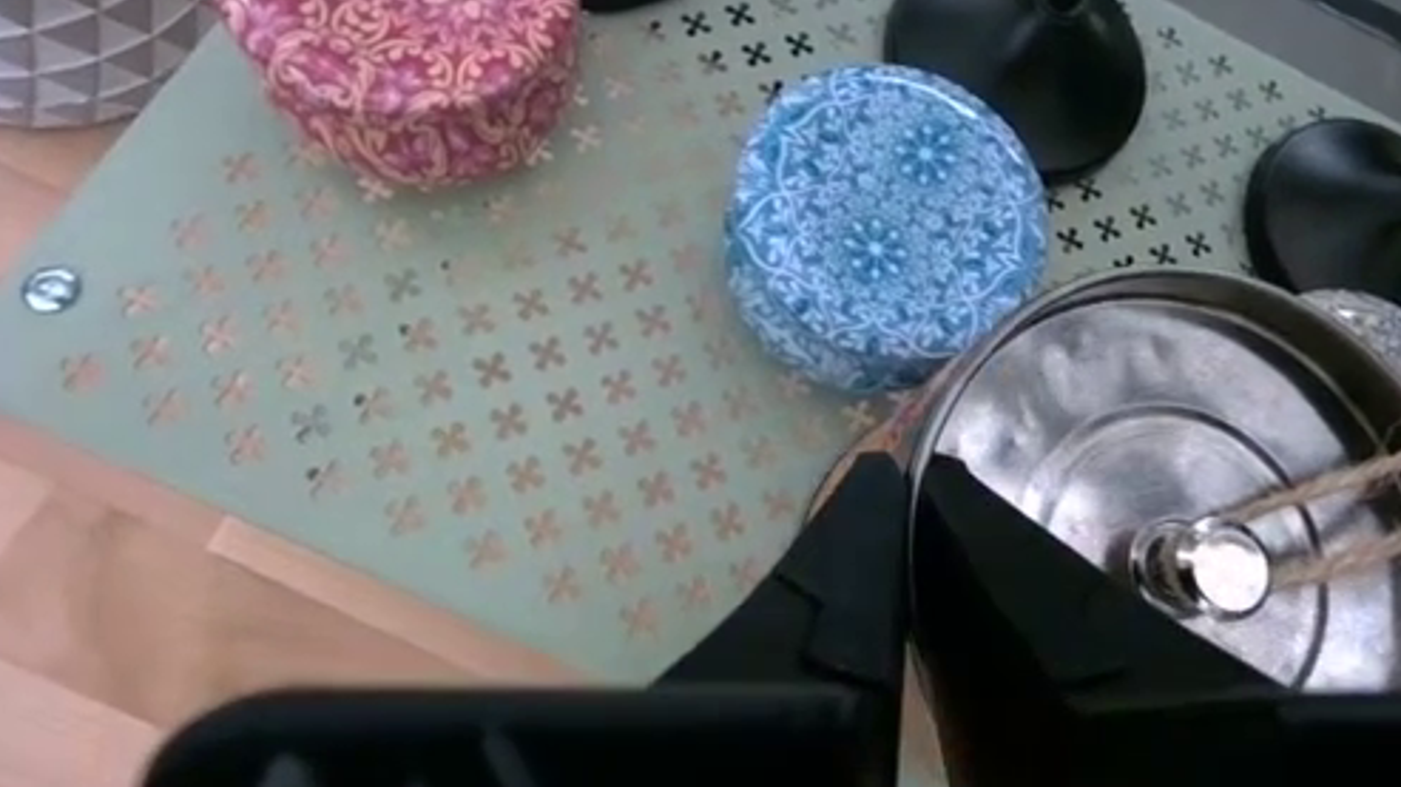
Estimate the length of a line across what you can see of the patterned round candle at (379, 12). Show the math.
True size ≈ 5.9 cm
Edges: (223, 12), (578, 12)
Size in the image = 578 - 223 = 355 px
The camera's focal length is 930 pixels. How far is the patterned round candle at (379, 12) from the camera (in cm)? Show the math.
Depth = focal length * true size / size in the image = 930 * 5.9 / 355 = 15.5 cm
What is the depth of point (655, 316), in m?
0.203
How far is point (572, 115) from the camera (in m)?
0.212
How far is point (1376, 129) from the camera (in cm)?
24.6
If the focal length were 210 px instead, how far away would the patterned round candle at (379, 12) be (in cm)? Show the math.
Depth = focal length * true size / size in the image = 210 * 5.9 / 355 = 3.5 cm
